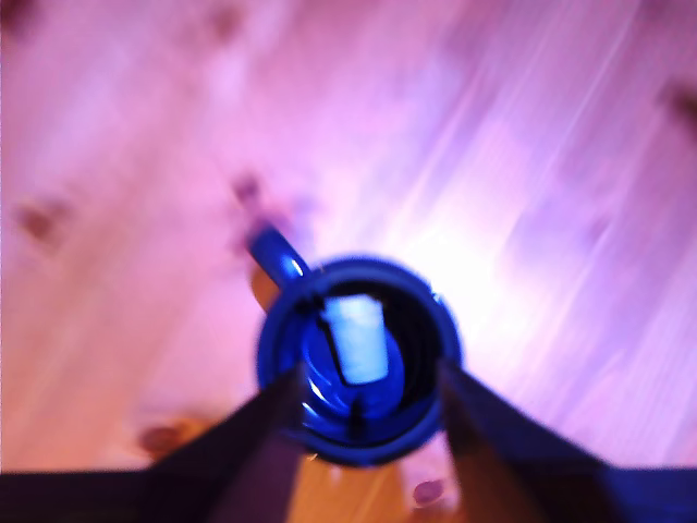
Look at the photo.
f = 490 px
In this image, the depth of the spot at (x=661, y=450) is roughly 27.2 centimetres.
Taking depth into account, the spot at (x=60, y=425) and the spot at (x=168, y=314) are 8.5 centimetres apart.
The straight-line distance between the spot at (x=586, y=160) and the spot at (x=332, y=35) is 17.3 centimetres.
The image puts the spot at (x=675, y=215) at a depth of 29.1 centimetres.
A straight line from the spot at (x=316, y=118) to the spot at (x=661, y=450) would be 27.3 centimetres long.
The spot at (x=316, y=118) sits 30.5 centimetres from the camera.
